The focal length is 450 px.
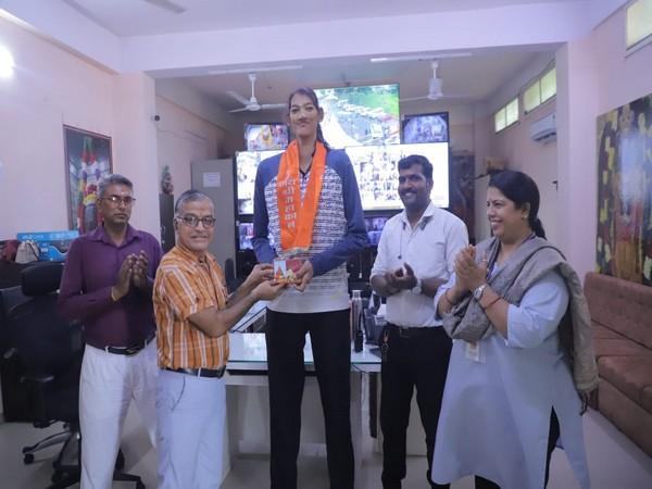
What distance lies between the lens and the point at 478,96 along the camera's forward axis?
7422mm

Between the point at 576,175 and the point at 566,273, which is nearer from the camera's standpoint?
the point at 566,273

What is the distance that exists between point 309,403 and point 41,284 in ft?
5.04

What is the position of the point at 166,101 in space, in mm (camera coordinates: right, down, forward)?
(-2081, -1868, 5824)

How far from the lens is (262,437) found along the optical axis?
2609 millimetres

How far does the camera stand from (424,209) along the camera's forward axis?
1.98m

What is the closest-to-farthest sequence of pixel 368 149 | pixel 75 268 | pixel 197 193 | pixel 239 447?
pixel 197 193, pixel 75 268, pixel 239 447, pixel 368 149

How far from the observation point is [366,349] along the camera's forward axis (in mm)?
2221

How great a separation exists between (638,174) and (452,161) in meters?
4.72

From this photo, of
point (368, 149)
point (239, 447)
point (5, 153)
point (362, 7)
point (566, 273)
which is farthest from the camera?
point (368, 149)

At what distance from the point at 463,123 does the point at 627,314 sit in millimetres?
5474

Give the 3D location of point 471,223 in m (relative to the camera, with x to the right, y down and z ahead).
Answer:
(2.55, -0.37, 7.84)

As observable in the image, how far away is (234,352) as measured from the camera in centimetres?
228

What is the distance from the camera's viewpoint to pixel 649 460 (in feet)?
8.04

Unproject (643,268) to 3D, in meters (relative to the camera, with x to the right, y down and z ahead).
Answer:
(2.27, 0.17, 3.19)

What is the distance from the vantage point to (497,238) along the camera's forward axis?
1.52 m

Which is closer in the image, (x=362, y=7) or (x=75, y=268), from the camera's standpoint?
(x=75, y=268)

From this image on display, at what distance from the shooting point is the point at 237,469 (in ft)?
8.11

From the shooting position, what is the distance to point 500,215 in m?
1.43

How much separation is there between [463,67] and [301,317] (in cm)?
528

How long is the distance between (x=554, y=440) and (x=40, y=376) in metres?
2.29

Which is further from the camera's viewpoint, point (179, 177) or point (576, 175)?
point (179, 177)

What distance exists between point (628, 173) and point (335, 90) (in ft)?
11.8
